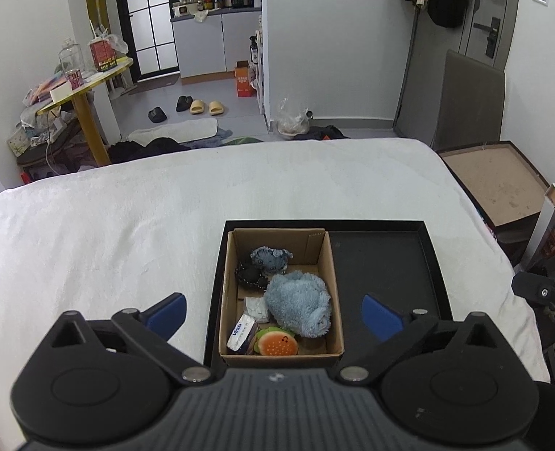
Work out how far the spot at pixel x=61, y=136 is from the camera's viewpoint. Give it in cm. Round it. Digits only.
102

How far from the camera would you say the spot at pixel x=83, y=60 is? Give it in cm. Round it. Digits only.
74

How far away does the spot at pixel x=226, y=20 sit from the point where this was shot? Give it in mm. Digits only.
1930

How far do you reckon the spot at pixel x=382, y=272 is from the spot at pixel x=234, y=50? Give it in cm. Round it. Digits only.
254

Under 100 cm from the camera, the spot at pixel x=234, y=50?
no

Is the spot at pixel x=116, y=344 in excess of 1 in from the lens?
yes

